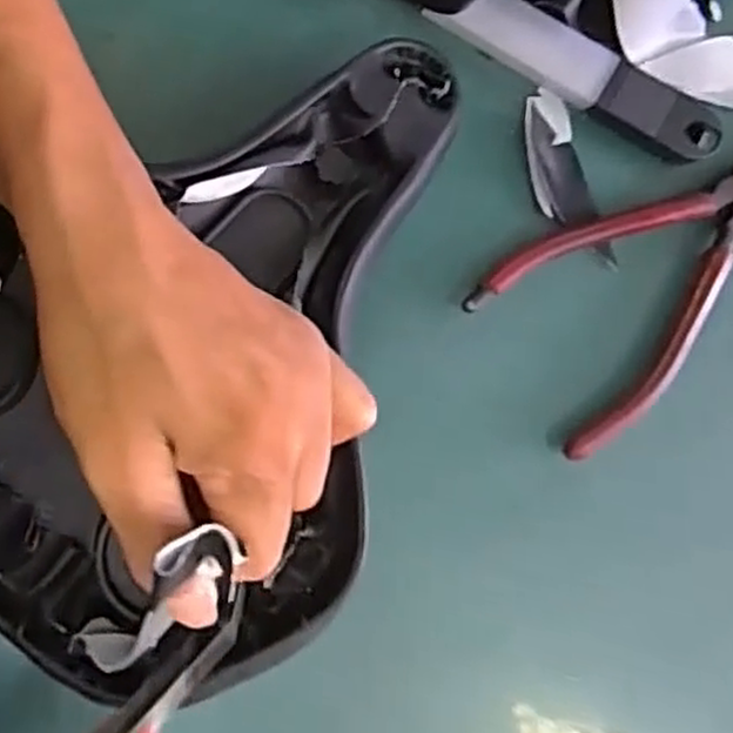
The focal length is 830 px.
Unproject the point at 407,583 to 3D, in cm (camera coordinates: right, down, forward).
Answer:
(1.0, 7.6, 35.4)

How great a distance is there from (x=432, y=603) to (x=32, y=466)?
0.521 ft

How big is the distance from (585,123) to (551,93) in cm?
1.9

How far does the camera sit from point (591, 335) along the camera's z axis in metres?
0.365

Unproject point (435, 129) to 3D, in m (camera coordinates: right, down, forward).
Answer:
(0.025, -0.089, 0.313)

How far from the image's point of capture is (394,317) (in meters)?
0.347

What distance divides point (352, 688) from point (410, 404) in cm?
10.4

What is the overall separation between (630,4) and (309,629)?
0.901ft

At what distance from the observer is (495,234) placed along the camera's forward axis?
355 millimetres

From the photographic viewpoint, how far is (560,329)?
0.364 metres

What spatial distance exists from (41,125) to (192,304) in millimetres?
66

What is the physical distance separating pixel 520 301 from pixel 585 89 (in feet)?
0.308

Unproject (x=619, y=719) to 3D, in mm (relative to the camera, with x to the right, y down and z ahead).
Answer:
(82, 117, 364)

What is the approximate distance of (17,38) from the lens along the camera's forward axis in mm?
214

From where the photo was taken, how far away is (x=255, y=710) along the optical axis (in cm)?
34.2

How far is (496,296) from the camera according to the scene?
35.6 centimetres

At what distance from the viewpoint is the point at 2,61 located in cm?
21.2

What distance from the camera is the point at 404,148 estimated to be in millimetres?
310
